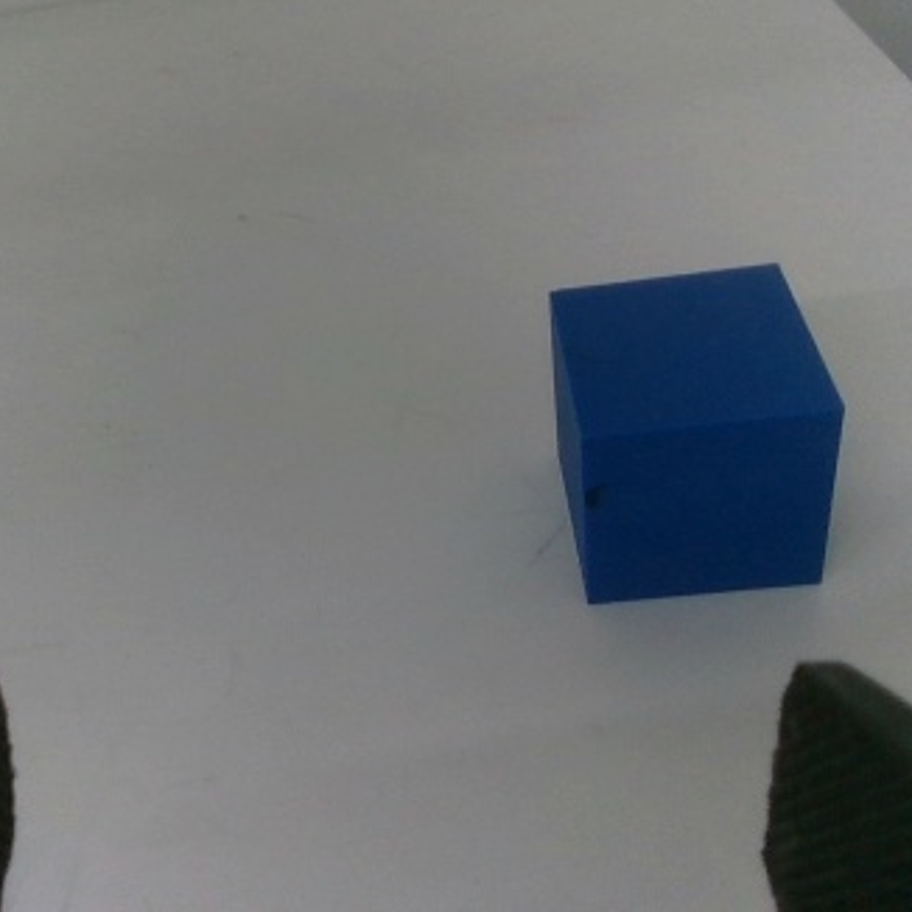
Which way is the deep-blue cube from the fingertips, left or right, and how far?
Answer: Right 2.6 inches
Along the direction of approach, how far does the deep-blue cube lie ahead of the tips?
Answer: 5.4 inches
